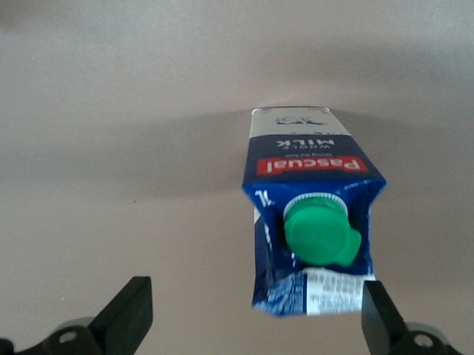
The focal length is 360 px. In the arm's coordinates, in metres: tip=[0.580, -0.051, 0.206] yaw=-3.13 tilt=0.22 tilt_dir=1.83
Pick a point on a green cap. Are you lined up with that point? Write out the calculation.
Green cap: at (321, 238)
Where the gripper would land: (257, 271)
Offset right in the image ≈ 0.030 m
Offset up in the image ≈ 0.026 m
Image right, in the arm's axes = (cos(yaw), sin(yaw)) = (cos(-3.13), sin(-3.13)) = (-1.000, -0.012)
Image up, in the arm's axes = (-sin(yaw), cos(yaw)) = (0.012, -1.000)
Move = offset right × image right + offset up × image up = 0.030 × (-1.000, -0.012) + 0.026 × (0.012, -1.000) = (-0.030, -0.026) m
Goal = tip + move = (0.580, -0.051) + (-0.030, -0.026) = (0.550, -0.077) m
Distance to move = √((-0.030)² + (-0.026)²) = 0.040 m
Lined up (within 0.02 m)? 0.040 ≥ 0.02, so no
